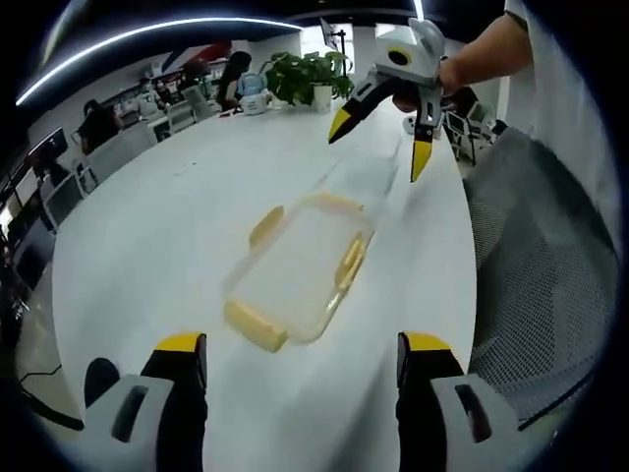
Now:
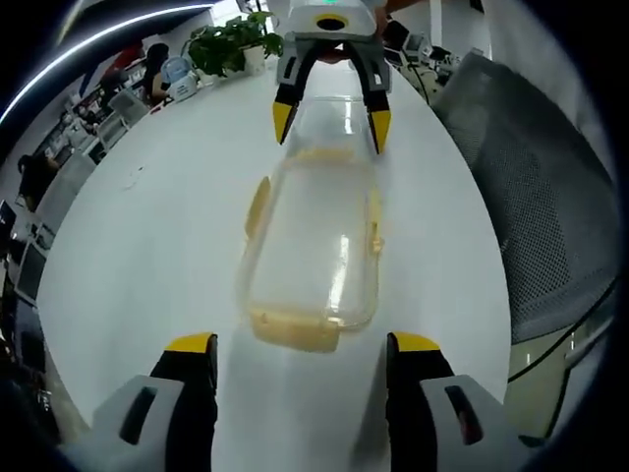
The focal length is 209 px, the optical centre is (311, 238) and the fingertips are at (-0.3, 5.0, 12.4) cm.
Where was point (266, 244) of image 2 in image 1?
[264, 257]
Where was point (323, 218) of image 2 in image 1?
[313, 251]
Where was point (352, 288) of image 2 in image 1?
[310, 310]
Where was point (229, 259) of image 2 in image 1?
[230, 258]
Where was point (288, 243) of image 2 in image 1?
[278, 261]
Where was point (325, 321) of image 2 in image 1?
[279, 326]
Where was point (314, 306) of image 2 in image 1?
[276, 313]
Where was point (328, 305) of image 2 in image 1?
[287, 316]
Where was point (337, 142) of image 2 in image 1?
[355, 193]
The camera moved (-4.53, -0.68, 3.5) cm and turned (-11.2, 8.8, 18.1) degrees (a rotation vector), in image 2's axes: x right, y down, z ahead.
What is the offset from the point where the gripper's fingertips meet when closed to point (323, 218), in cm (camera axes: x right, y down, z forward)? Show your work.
In image 1: (313, 251)
Lens distortion: small
Corrected for the turn = (313, 251) rotated by (11.2, -8.8, -18.1) degrees = (279, 214)
Shift in x = 279 − 323 = -44 px
Pixels from centre = 279 − 311 = -32 px
Depth = (focal length × move right − pixels from centre × move ahead) / shift = (209 × (-4.53) − (-32) × 3.5) / (-44) = (-946.77 − (-112)) / (-44) = -834.77 / (-44) = 19.0 cm
Right of the camera = (x − centre x) × depth / focal length = (323 − 311) × 19.0 / 209 = 1.1 cm
Down from the camera = (y − centre y) × depth / focal length = (218 − 238) × 19.0 / 209 = -1.8 cm
Offset = (right, down, depth) − fingertips = (1.1, -1.8, 19.0) − (-0.3, 5.0, 12.4) = (1.4, -6.8, 6.6) cm
Between the fingers? no
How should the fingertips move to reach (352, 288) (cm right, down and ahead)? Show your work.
In image 1: (310, 310)
Lens distortion: small
Corrected for the turn = (310, 310) rotated by (11.2, -8.8, -18.1) degrees = (294, 269)
Shift in x = 294 − 352 = -58 px
Pixels from centre = 294 − 311 = -17 px
Depth = (focal length × move right − pixels from centre × move ahead) / shift = (209 × (-4.53) − (-17) × 3.5) / (-58) = (-946.77 − (-59.5)) / (-58) = -887.27 / (-58) = 15.3 cm
Right of the camera ≈ 3.1 cm
Down from the camera ≈ 3.8 cm
Offset = (right, down, depth) − fingertips = (3.1, 3.8, 15.3) − (-0.3, 5.0, 12.4) = (3.4, -1.2, 2.9) cm
Between the fingers? no
